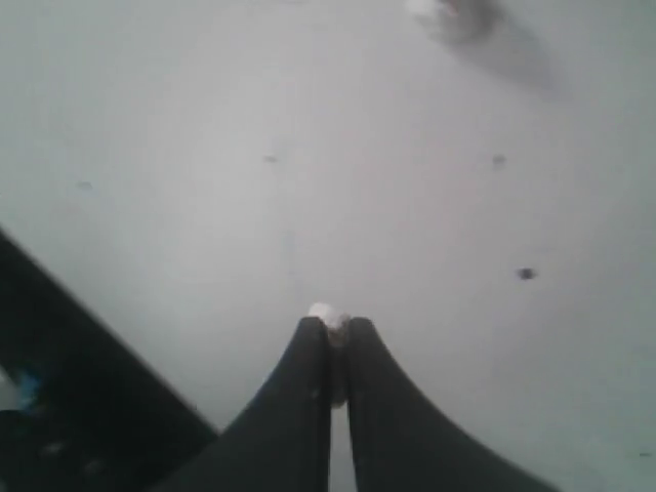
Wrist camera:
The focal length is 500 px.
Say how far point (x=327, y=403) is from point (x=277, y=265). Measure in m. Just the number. 0.144
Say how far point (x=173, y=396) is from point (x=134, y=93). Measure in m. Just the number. 0.169
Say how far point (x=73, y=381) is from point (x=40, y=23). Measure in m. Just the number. 0.220
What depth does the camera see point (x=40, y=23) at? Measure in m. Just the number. 0.260
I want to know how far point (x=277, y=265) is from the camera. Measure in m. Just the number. 0.236
